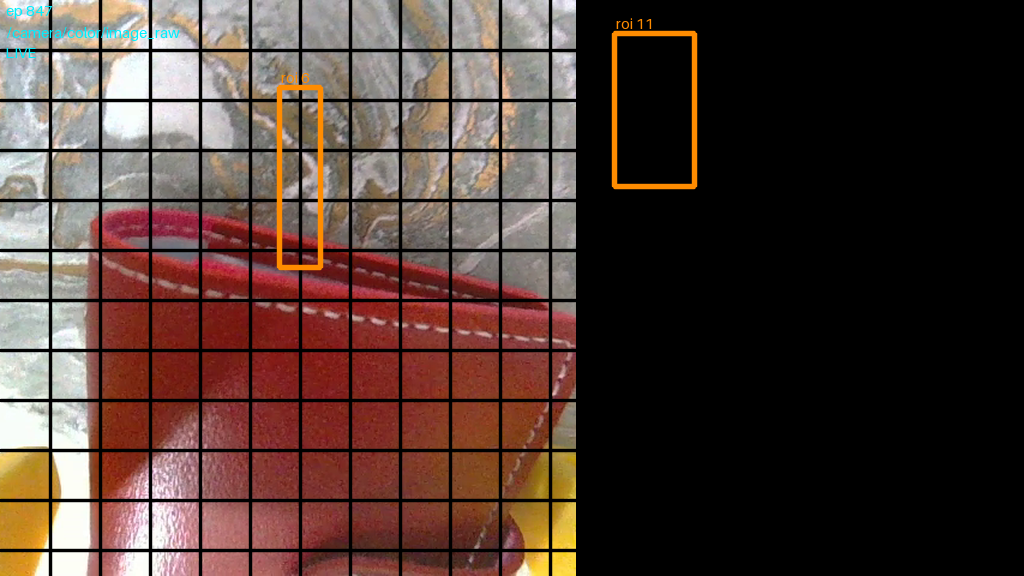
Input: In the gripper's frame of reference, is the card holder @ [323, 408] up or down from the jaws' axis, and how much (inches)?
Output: up 1.2
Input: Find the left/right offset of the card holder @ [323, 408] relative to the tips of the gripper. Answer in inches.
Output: right 0.2
